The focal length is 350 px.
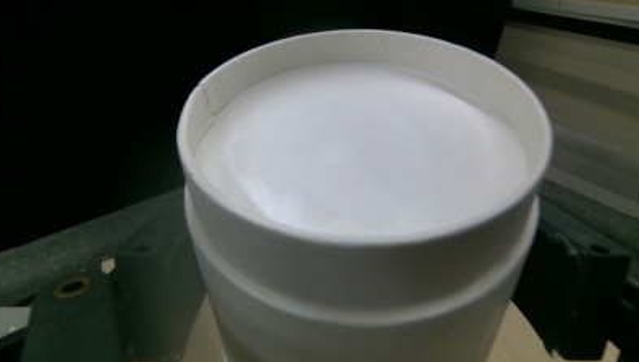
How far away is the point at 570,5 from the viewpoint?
4.081 ft

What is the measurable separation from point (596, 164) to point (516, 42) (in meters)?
0.64

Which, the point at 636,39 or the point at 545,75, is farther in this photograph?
the point at 545,75

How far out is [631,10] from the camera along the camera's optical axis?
1.12 metres

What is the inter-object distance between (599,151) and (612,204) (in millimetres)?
232

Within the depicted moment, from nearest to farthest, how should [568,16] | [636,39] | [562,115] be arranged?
[636,39] → [568,16] → [562,115]

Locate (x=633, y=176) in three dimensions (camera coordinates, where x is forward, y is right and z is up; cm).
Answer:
(140.4, 125.8, 1.7)

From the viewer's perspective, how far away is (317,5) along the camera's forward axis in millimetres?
902

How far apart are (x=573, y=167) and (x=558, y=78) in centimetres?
45.6

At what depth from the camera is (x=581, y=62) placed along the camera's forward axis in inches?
52.95

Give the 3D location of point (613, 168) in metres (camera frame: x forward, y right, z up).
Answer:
(1.465, 1.233, 0.051)

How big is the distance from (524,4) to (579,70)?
341mm

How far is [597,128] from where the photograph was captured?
4.495 feet

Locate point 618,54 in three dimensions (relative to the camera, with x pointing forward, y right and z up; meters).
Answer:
(1.238, 1.058, 0.450)

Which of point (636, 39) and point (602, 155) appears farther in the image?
point (602, 155)

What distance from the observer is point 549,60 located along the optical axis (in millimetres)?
1438

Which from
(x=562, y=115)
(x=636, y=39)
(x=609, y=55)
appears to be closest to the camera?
(x=636, y=39)

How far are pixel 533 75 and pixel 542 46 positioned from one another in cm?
12.3

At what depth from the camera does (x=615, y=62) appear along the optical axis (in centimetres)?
125.4

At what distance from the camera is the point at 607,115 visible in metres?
1.33

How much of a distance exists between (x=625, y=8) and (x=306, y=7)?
105.5cm

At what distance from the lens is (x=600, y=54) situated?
4.215 ft
